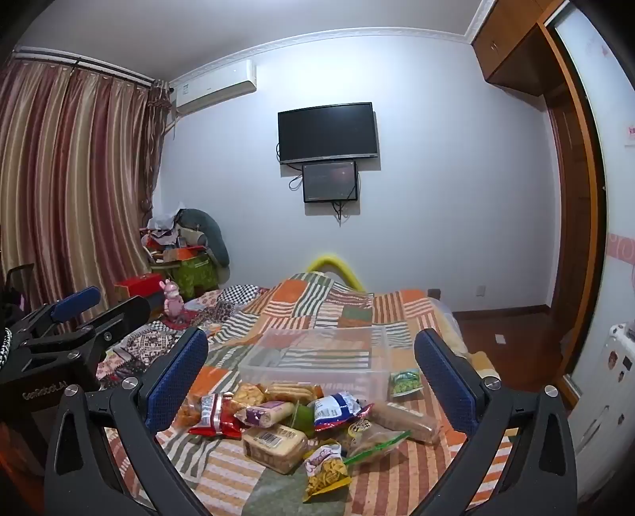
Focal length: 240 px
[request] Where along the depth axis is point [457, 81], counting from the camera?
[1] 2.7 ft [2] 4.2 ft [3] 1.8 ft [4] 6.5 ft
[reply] 2
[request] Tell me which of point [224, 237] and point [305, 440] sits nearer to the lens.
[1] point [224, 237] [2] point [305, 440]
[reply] 2
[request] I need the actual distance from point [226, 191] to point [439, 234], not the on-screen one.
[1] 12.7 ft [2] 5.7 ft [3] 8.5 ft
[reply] 2
